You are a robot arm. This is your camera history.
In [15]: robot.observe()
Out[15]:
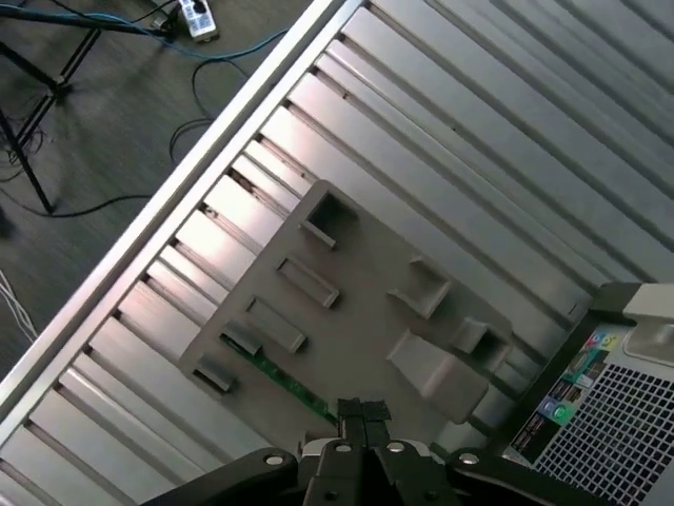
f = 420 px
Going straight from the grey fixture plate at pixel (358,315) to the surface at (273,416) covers 11.3 cm.
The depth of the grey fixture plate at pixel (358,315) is 36.0 cm.
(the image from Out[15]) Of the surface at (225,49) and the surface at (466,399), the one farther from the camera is the surface at (225,49).
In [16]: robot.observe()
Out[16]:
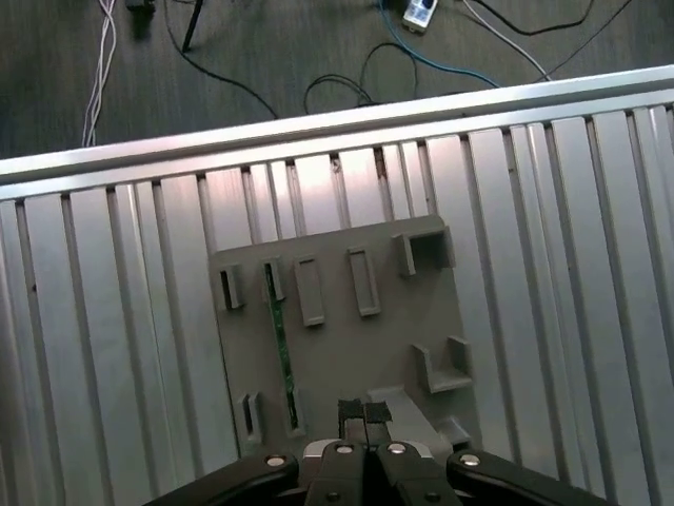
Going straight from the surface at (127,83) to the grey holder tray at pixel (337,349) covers 119.4 cm.
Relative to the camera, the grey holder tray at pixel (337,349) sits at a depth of 35.9 cm.
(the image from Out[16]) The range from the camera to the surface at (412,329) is 36.2 cm.
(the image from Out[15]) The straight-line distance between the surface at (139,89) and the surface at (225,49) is 27.7 cm.
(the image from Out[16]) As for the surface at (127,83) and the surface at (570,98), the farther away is the surface at (127,83).
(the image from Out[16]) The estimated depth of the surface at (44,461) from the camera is 35.5 cm.
